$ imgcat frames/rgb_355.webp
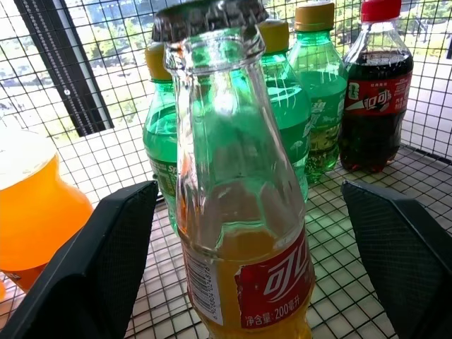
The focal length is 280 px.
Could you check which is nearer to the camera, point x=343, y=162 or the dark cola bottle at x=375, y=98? the dark cola bottle at x=375, y=98
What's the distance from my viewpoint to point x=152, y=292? 21.2 cm
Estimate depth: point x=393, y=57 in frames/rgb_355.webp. 23.1 cm
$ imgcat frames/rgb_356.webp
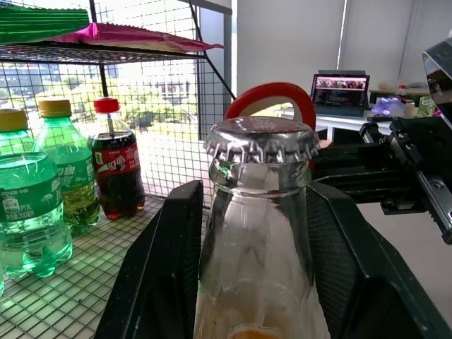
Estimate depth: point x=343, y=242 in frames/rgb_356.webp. 6.8 cm
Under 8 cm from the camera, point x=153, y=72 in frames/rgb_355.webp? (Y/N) N
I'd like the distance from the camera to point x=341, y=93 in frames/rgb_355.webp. 23.0 cm
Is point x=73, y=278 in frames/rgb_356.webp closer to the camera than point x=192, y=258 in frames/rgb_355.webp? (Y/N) N
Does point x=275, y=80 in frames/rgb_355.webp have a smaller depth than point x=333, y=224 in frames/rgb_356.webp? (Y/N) N
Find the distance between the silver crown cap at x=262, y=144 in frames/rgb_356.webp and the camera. 7.4 cm
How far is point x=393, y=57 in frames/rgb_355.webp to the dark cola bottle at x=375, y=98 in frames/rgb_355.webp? 3.5 cm
